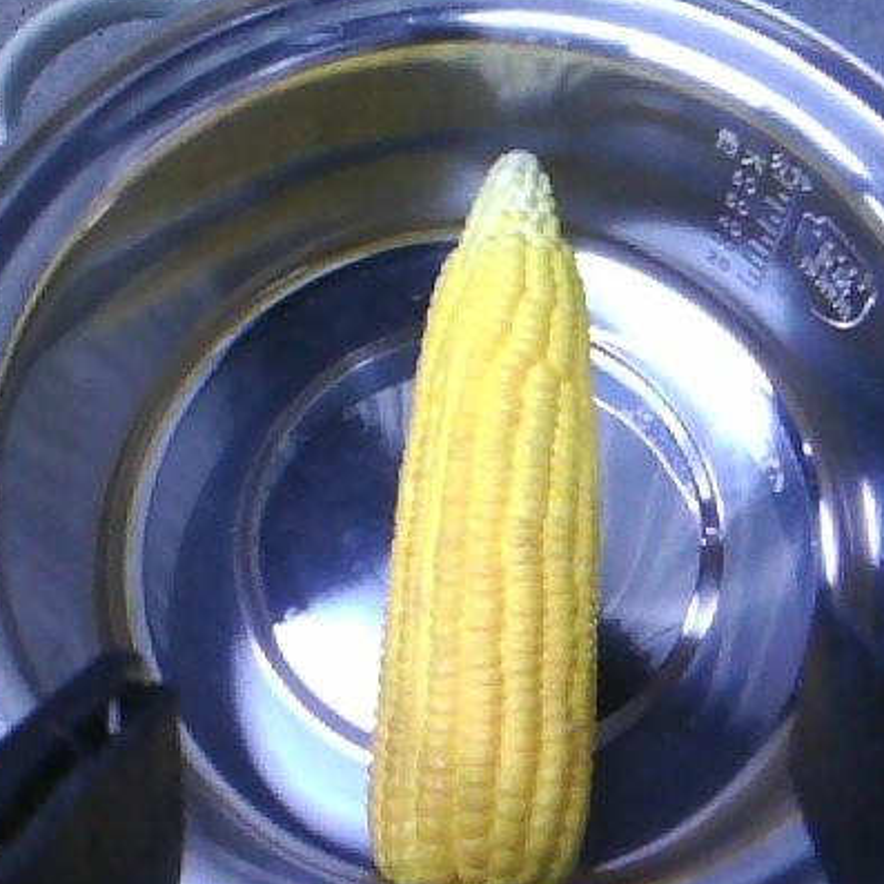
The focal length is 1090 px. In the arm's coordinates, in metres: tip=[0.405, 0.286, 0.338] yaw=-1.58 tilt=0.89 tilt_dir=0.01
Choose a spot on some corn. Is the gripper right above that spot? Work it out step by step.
Corn: pixel (499, 560)
Where the gripper would land: (503, 867)
Offset right in the image ≈ 0.000 m
Offset up in the image ≈ 0.057 m
Image right, in the arm's axes = (cos(yaw), sin(yaw)) = (cos(-1.58), sin(-1.58)) = (-0.009, -1.000)
Image up, in the arm's axes = (-sin(yaw), cos(yaw)) = (1.000, -0.009)
Move = offset right * image right + offset up * image up = 0.000 * (-0.009, -1.000) + 0.057 * (1.000, -0.009) = (0.057, -0.001) m
Target = tip + move = (0.405, 0.286) + (0.057, -0.001) = (0.462, 0.285) m
Distance to move = sqrt(0.057^2 + (-0.001)^2) = 0.057 m
Lined up (within 0.02 m)? 0.057 >= 0.02, so no
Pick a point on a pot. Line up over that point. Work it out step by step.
Pot: pixel (45, 359)
Where the gripper would land: (503, 867)
Offset right in the image ≈ -0.099 m
Offset up in the image ≈ 0.106 m
Image right, in the arm's axes = (cos(yaw), sin(yaw)) = (cos(-1.58), sin(-1.58)) = (-0.009, -1.000)
Image up, in the arm's axes = (-sin(yaw), cos(yaw)) = (1.000, -0.009)
Move = offset right * image right + offset up * image up = -0.099 * (-0.009, -1.000) + 0.106 * (1.000, -0.009) = (0.107, 0.098) m
Target = tip + move = (0.405, 0.286) + (0.107, 0.098) = (0.512, 0.384) m
Distance to move = sqrt(0.107^2 + 0.098^2) = 0.145 m
Already lined up (within 0.02 m)? 0.145 >= 0.02, so no
